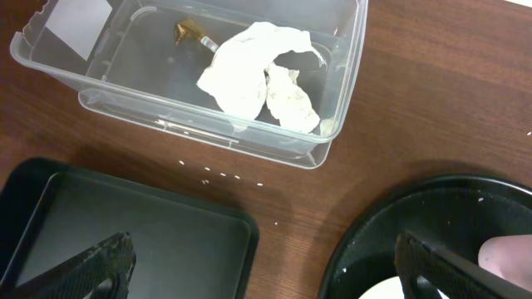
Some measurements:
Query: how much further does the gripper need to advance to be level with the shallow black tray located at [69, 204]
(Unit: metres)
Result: About 0.184 m.
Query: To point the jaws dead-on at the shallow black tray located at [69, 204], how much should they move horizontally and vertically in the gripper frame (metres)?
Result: Shift 0.233 m to the left and 0.125 m down.
